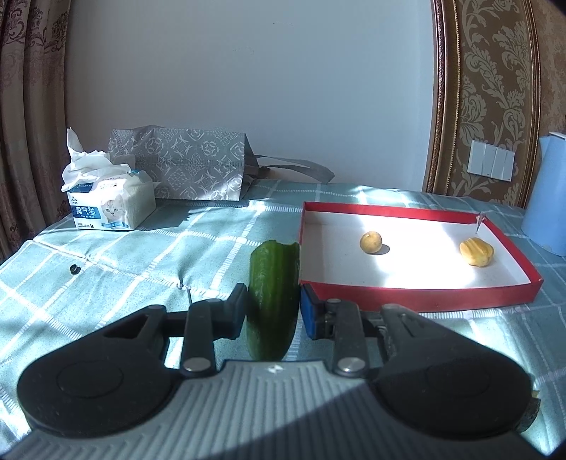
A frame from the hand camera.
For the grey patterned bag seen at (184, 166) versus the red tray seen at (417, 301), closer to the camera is the red tray.
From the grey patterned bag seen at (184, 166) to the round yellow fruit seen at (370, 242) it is 33.5 cm.
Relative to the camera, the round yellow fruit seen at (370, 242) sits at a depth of 30.0 cm.
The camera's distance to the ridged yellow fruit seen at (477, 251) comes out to 27.5 cm.
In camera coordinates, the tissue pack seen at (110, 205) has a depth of 33.5 cm.
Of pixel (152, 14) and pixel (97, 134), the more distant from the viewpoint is pixel (97, 134).
